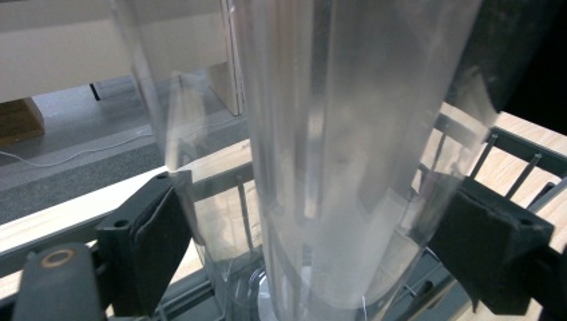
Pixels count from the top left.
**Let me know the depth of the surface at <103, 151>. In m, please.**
The depth is 1.463 metres.

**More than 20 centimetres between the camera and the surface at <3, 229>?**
yes

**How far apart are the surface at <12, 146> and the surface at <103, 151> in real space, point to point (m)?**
Close to 0.506 metres.

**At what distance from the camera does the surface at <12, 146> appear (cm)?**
The camera is 150.6 centimetres from the surface at <12, 146>.

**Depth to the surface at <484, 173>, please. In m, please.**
It's roughly 0.280 metres from the lens.

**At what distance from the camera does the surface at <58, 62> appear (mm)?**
It's 1184 millimetres away.

